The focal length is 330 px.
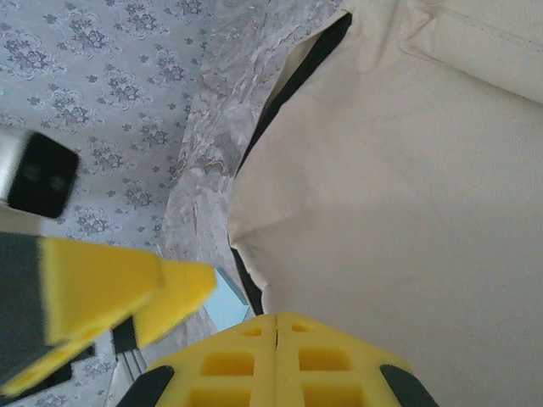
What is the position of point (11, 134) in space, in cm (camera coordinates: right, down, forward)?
(-13.4, -3.6, 16.8)

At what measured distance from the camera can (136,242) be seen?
60.5 cm

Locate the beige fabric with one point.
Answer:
(407,195)

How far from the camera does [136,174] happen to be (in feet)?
1.890

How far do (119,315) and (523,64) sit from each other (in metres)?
0.201

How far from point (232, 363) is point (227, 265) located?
0.326 meters

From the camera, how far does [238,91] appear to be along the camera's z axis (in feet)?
1.424

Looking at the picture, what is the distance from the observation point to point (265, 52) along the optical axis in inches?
15.63

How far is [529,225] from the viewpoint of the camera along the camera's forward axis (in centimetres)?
15.3

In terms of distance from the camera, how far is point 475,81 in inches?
6.93

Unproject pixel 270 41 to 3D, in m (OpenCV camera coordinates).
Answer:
(-0.003, -0.195, 0.394)

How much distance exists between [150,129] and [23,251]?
1.654 ft

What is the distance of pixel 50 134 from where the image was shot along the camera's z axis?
1.610 feet

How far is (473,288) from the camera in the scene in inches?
6.76

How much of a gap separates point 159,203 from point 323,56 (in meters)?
0.459

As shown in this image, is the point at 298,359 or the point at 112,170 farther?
the point at 112,170

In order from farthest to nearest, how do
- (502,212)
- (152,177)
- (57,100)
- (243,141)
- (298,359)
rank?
(152,177) > (57,100) > (243,141) > (502,212) > (298,359)

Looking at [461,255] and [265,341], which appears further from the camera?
[461,255]
